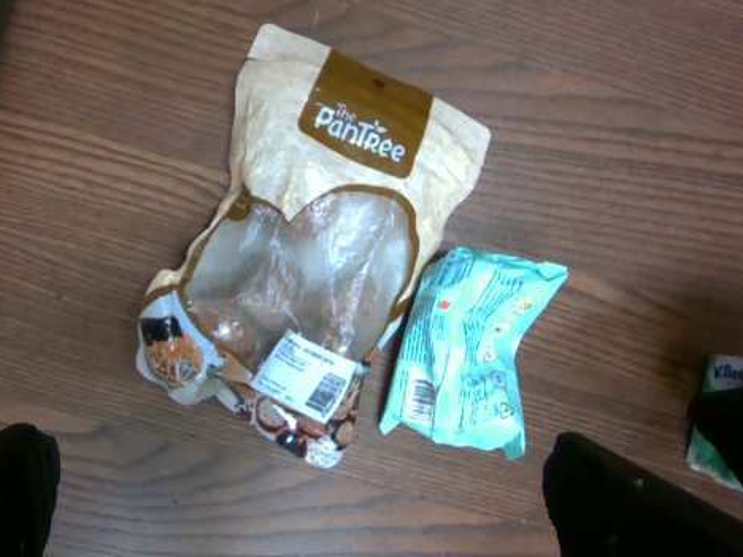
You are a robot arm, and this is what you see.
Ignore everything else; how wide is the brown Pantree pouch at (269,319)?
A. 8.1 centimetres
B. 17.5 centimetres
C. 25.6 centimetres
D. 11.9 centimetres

D

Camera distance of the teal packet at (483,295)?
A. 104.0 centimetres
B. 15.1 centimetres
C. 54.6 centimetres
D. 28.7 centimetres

D

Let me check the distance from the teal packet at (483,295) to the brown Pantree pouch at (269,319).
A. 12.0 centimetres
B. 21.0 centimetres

A

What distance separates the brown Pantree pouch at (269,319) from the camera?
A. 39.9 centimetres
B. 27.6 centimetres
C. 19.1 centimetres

B

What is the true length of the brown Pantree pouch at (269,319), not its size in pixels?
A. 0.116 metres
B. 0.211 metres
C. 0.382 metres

B

